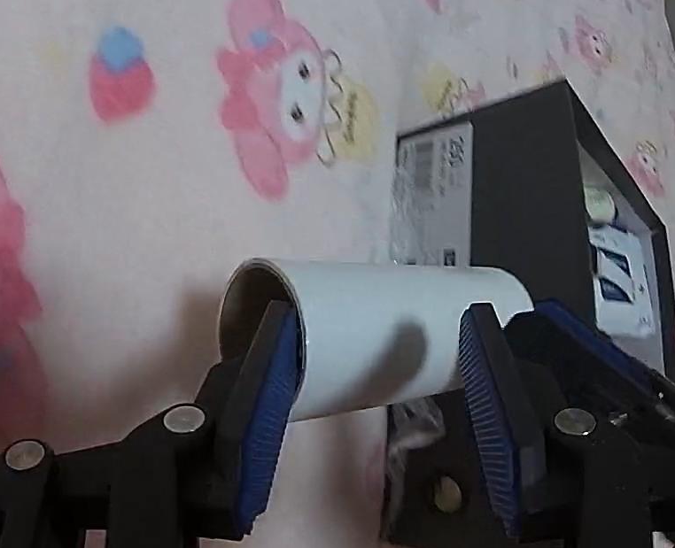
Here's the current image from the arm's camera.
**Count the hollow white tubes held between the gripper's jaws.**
one

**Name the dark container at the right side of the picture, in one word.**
box

**Which sits closer to the camera, the point at pixel column 381, row 343 or the spot at pixel column 351, row 256, in this frame?**
point at pixel column 381, row 343

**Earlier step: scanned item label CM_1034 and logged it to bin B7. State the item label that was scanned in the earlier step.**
CM_1034

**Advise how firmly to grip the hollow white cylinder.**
gently, to avoid crushing it

